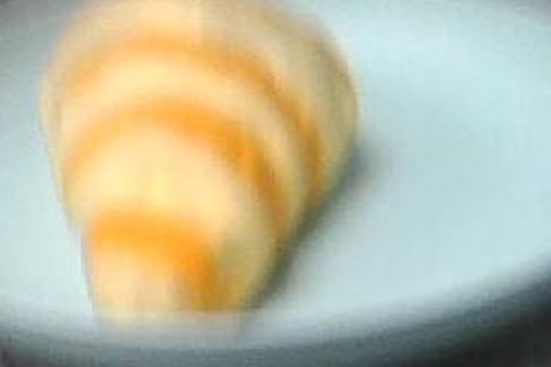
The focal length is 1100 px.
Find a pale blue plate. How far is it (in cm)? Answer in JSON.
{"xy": [484, 163], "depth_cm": 29.8}
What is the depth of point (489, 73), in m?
0.327
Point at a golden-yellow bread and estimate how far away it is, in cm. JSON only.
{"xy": [192, 129], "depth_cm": 24.4}
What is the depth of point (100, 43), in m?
0.273
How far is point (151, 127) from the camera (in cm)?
24.6
